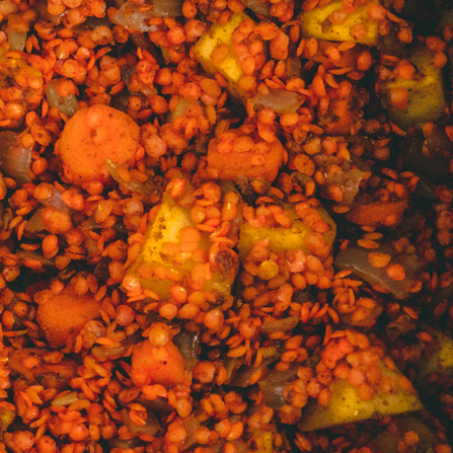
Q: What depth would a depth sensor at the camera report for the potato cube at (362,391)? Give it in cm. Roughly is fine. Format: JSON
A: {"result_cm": 30}
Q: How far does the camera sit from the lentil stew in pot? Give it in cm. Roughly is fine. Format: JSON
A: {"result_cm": 32}
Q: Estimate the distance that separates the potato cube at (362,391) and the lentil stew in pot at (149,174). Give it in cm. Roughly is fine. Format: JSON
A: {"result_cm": 7}
